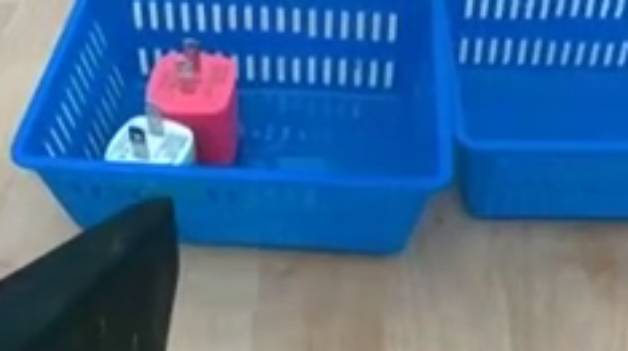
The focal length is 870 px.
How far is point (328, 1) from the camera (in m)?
0.37
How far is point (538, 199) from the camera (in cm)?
33.8
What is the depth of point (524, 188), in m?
0.33
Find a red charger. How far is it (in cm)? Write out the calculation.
Location: (191, 87)
Endpoints: (148, 101), (237, 101)
Size in pixels = 237 − 148 = 89 px
True size ≈ 3.4 cm
Depth = focal length × true size / size in pixels = 870 × 3.4 / 89 = 33.2 cm
